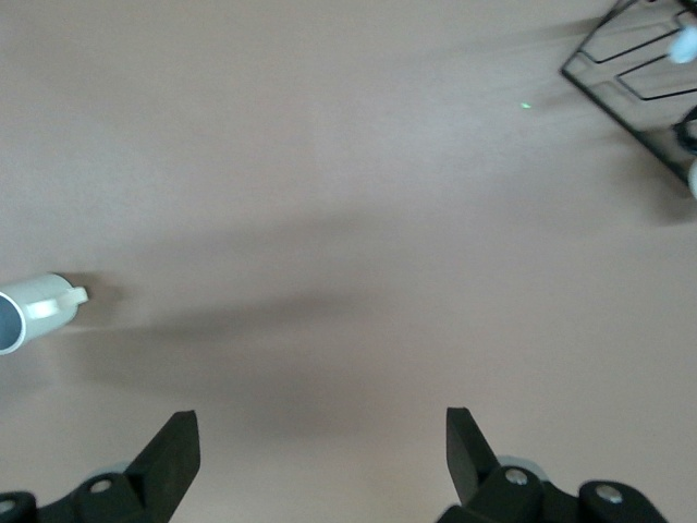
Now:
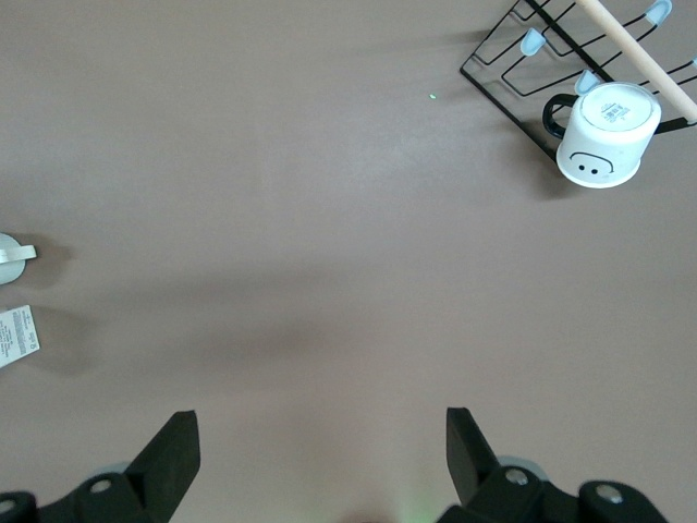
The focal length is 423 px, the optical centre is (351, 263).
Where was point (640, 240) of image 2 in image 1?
out of view
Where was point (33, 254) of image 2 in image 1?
[84, 297]
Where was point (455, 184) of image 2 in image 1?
[551, 209]
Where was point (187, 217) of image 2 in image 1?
[241, 252]
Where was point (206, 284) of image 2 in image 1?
[264, 325]
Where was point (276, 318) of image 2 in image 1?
[340, 361]
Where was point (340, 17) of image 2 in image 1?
[412, 14]
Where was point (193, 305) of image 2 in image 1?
[250, 346]
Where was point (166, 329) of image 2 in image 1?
[222, 371]
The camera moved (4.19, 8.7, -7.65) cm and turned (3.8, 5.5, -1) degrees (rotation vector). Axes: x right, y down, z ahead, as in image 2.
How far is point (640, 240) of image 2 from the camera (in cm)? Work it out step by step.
Same point in image 1: out of view, so can't triangulate
Depth ≈ 62.3 cm
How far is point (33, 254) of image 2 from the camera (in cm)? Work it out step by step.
Same point in image 1: (84, 297)
Lens distortion: small
Corrected for the turn = (84, 297) rotated by (-3.8, -5.5, 1) degrees = (20, 323)
Shift in y = 323 − 254 = 69 px
Pixels from centre = 323 − 263 = 60 px
Depth = (focal length × move down − pixels from centre × move ahead) / shift = (423 × 8.7 − 60 × (-7.65)) / 69 = (3680.1 − (-459)) / 69 = 4139.1 / 69 = 60.0 cm
